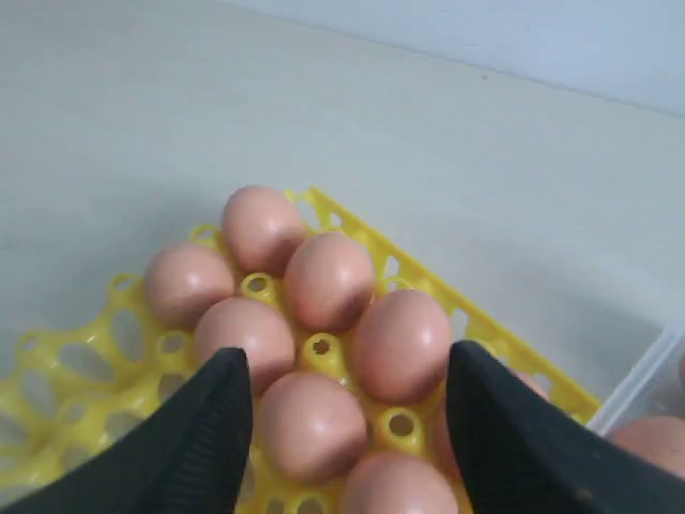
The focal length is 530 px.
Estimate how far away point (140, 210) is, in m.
0.36
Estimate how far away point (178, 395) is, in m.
0.09
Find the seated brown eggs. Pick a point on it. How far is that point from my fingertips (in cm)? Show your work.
Where the fingertips would meet: at (348, 384), depth ≈ 12.0 cm
Seated brown eggs: at (400, 342), depth ≈ 20.9 cm
Forward = object depth − fingertip depth = 20.9 − 12.0 = 8.9 cm
Right of the fingertips ≈ 2.2 cm
Down from the fingertips ≈ 0.8 cm
Total distance = √(forward² + right² + down²) = √(8.9² + 2.2² + 0.8²) = 9.2 cm
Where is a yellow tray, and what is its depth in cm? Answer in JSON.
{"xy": [63, 374], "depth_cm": 24.4}
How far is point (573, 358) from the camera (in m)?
0.28
